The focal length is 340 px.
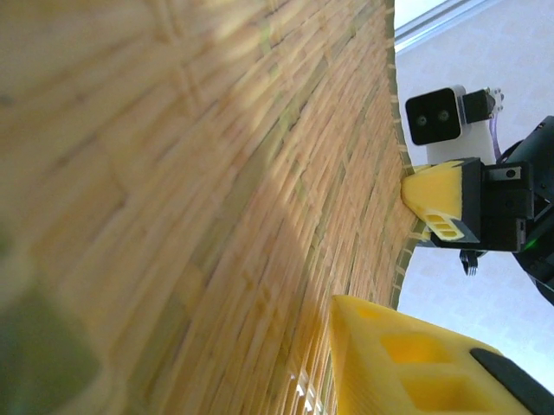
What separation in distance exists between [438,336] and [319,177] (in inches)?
2.49

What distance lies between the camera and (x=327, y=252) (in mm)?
119

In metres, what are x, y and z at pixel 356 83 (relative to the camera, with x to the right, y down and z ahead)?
(0.037, -0.057, 0.156)

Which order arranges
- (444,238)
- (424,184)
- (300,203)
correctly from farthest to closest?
(444,238) → (424,184) → (300,203)

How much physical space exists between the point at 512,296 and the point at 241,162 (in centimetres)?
78.6

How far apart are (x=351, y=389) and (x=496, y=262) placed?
0.745 m

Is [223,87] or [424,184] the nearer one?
[223,87]

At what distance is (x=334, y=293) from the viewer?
12.1cm

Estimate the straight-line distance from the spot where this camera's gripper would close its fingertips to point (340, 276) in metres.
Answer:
0.040

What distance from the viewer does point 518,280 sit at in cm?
66.3

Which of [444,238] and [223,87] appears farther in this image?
[444,238]

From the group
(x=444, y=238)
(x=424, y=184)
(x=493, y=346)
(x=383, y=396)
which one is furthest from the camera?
(x=493, y=346)

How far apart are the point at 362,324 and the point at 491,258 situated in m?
0.741

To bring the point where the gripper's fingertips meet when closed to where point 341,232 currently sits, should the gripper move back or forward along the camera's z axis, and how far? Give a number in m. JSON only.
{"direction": "forward", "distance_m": 0.036}

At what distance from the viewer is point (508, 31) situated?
63.2 cm

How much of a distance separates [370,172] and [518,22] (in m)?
0.693

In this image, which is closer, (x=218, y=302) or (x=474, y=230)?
(x=218, y=302)

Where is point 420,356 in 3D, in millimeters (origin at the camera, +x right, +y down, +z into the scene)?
(30, 32, 71)

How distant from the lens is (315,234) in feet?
0.365

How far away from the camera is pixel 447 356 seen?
6.2 cm

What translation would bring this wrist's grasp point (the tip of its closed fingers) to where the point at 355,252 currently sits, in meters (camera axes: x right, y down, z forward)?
(0.033, -0.010, 0.049)

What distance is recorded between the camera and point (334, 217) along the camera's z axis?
12.6 centimetres

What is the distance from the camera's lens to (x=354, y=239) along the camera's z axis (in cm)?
14.4

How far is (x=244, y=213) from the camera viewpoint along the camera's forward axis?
0.080 metres

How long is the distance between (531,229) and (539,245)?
0.021 m

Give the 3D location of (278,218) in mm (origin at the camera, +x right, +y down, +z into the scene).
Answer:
(1, 3, 92)

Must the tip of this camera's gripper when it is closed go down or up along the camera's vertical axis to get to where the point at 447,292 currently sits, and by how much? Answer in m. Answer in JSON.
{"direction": "down", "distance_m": 0.156}
